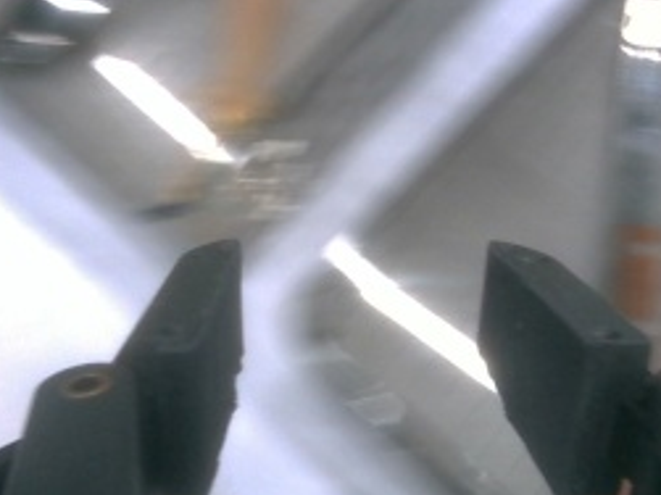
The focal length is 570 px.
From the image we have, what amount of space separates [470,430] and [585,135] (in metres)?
0.120

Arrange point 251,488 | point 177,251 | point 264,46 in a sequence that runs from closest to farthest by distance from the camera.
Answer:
point 251,488, point 177,251, point 264,46

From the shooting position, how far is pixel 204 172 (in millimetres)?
213

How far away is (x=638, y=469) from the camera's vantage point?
69 millimetres

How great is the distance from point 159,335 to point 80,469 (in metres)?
0.021

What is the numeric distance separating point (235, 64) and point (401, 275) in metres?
0.106

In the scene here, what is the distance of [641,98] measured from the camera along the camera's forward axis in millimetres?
228

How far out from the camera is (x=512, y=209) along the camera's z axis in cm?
21.3

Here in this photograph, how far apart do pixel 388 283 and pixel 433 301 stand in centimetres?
1.7

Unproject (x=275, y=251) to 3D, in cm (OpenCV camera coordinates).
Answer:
(-2.0, 0.1, 20.6)

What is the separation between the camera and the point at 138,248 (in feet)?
0.670

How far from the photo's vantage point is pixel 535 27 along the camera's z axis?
23.6 cm

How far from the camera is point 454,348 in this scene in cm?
19.8

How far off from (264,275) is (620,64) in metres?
0.165

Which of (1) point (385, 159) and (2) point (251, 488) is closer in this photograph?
(2) point (251, 488)

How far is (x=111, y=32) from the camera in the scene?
228mm

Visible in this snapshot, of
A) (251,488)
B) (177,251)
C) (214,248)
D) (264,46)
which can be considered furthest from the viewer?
(264,46)

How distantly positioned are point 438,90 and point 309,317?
0.103 metres

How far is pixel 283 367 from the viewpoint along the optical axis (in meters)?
0.194

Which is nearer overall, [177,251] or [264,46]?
[177,251]

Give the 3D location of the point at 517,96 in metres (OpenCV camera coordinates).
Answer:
(0.073, -0.059, 0.227)

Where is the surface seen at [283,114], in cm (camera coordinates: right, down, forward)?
(-1.8, -5.1, 22.0)

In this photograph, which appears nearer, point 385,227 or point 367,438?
point 367,438
